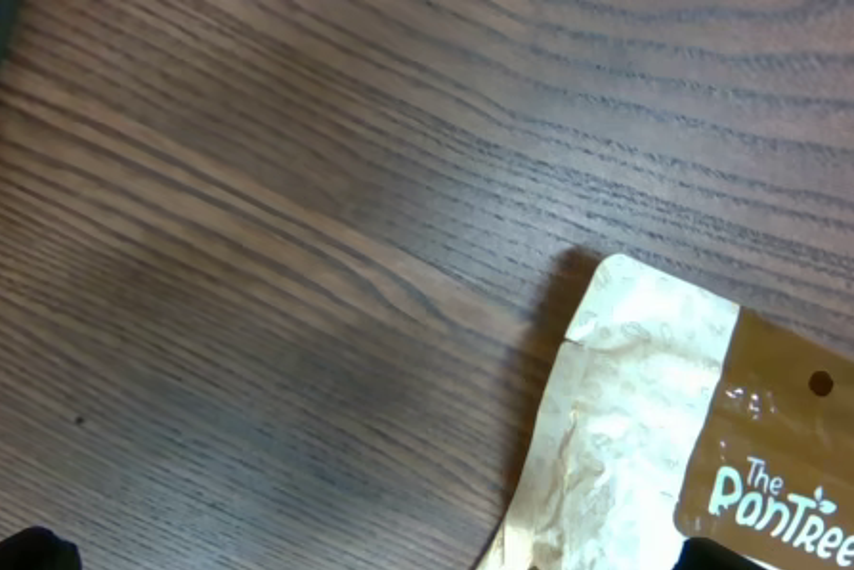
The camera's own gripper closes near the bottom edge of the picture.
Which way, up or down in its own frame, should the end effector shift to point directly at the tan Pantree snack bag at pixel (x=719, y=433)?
down
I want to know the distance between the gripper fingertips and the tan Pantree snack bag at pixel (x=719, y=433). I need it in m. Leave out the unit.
0.126
